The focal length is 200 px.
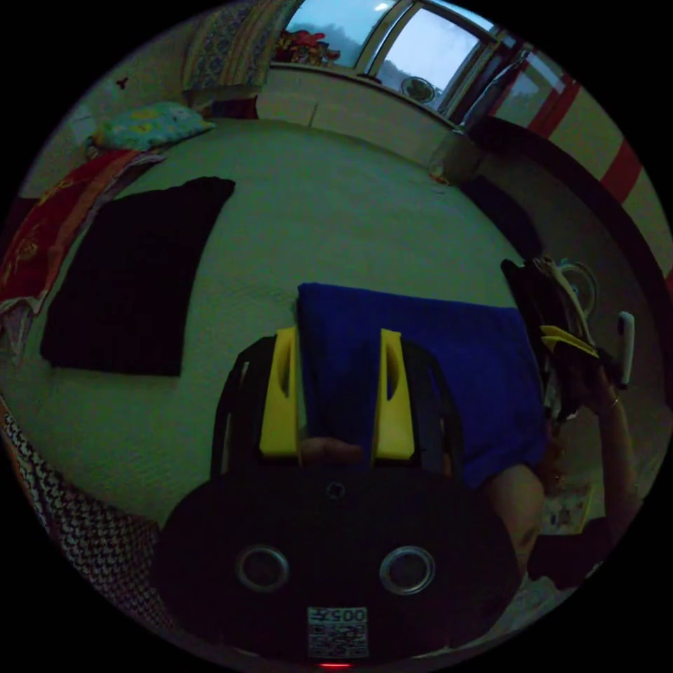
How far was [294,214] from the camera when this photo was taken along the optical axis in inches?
15.44

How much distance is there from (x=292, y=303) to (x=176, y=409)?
22.9 centimetres

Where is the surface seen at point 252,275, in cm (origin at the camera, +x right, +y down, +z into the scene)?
(-14.3, -11.1, 29.6)

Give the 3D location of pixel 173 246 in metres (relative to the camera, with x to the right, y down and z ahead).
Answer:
(-0.299, -0.173, 0.254)

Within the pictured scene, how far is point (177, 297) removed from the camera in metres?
0.236

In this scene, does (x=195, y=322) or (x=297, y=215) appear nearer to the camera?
(x=195, y=322)

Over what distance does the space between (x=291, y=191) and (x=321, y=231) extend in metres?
0.194

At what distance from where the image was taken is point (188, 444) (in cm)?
18.6

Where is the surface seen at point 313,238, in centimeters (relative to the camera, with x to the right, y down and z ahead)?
(-5.2, -21.8, 37.5)

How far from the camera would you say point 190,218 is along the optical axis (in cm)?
28.3

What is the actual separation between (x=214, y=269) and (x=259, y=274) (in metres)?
0.082

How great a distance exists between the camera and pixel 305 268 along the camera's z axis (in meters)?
0.334

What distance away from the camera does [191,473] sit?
17.3 centimetres

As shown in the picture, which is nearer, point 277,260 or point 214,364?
point 214,364

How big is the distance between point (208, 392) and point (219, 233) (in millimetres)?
299

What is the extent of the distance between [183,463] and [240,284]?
0.896 feet

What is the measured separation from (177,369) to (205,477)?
0.144 meters

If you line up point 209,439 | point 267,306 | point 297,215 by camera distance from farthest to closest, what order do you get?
point 297,215 → point 267,306 → point 209,439

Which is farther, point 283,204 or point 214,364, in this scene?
point 283,204

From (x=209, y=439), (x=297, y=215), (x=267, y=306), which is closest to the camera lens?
(x=209, y=439)

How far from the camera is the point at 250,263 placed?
302 mm

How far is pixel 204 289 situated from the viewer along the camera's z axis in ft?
0.859

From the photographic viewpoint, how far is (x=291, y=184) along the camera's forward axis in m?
0.453
